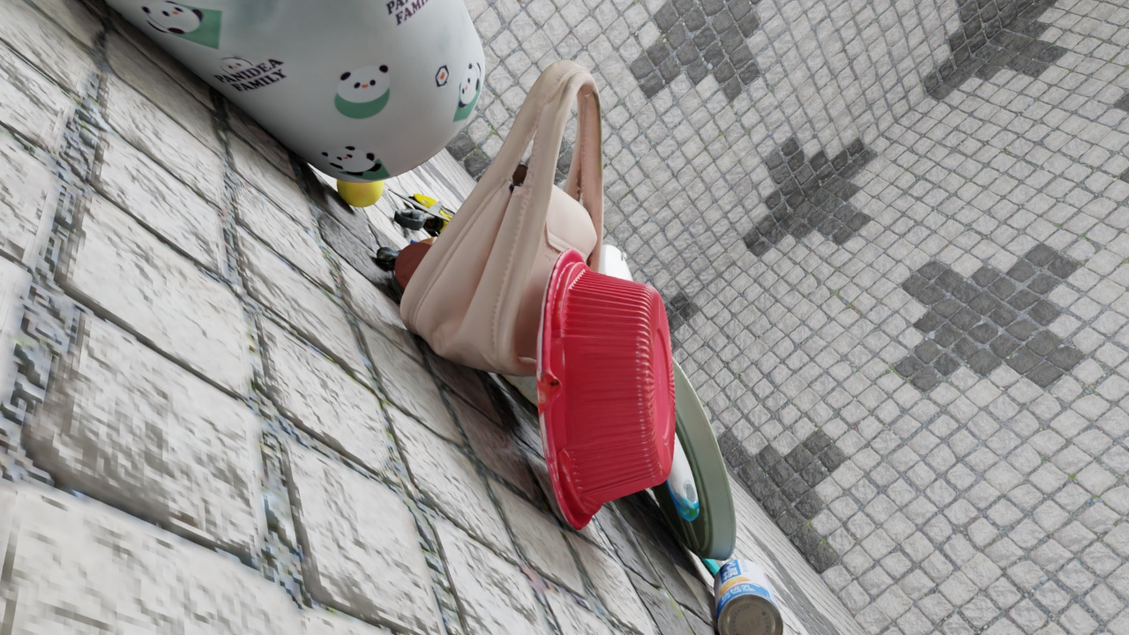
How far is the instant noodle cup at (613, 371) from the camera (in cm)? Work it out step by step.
Edge pixels: (578, 252), (576, 529)
True span ≈ 19.0 cm
Span in the image = √((578 − 576)² + (529 − 252)²) = 277 px
Focal length ≈ 810 px
Distance = focal length × true span ÷ span in the image = 810 × 19.0 ÷ 277 = 55.6 cm
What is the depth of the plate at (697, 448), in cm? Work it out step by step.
Edge pixels: (674, 363), (723, 560)
True span ≈ 20.6 cm
Span in the image = √((723 − 674)² + (560 − 363)²) = 203 px
Distance = focal length × true span ÷ span in the image = 810 × 20.6 ÷ 203 = 82.2 cm
